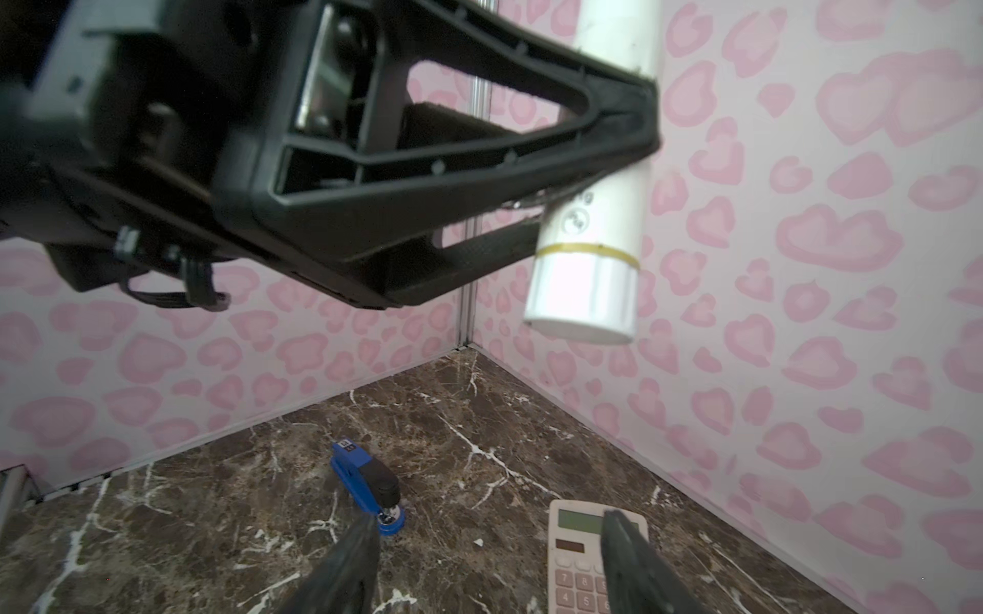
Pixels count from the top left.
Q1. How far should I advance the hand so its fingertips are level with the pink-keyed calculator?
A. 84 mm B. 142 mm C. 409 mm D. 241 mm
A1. B.

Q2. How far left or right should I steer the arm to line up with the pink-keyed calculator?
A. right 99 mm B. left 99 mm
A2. A.

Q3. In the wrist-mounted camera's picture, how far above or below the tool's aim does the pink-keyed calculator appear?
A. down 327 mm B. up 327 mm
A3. A.

